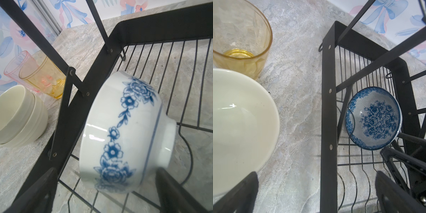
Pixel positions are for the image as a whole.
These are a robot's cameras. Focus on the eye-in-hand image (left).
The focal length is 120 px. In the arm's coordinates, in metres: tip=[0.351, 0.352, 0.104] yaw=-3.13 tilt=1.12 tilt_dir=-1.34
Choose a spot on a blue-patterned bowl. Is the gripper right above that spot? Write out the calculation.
Blue-patterned bowl: at (126, 132)
Going straight down, the gripper lands at: (105, 174)
Gap right in the image ≈ 0.026 m
Gap up in the image ≈ 0.018 m
Image right, in the arm's axes = (cos(yaw), sin(yaw)) = (cos(-3.13), sin(-3.13)) = (-1.000, -0.012)
Image up, in the arm's axes = (-sin(yaw), cos(yaw)) = (0.012, -1.000)
Move = gap right × image right + gap up × image up = 0.026 × (-1.000, -0.012) + 0.018 × (0.012, -1.000) = (-0.026, -0.018) m
New position = tip + move = (0.351, 0.352) + (-0.026, -0.018) = (0.325, 0.334) m
Distance to move = √((-0.026)² + (-0.018)²) = 0.032 m
Lined up (within 0.02 m)? 0.032 ≥ 0.02, so no
